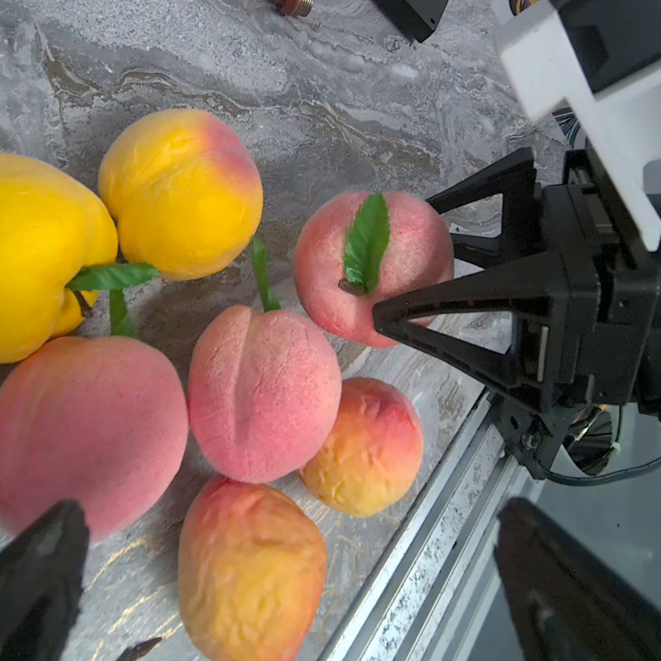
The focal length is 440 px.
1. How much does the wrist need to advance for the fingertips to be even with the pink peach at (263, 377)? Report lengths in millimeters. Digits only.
86
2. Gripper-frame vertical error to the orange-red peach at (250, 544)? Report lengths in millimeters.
down 92
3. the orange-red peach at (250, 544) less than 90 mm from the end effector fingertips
no
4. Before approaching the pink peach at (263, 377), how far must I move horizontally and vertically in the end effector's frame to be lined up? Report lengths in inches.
left 0.5, down 1.2
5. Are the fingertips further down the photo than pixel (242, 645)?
no
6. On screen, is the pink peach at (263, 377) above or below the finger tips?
above
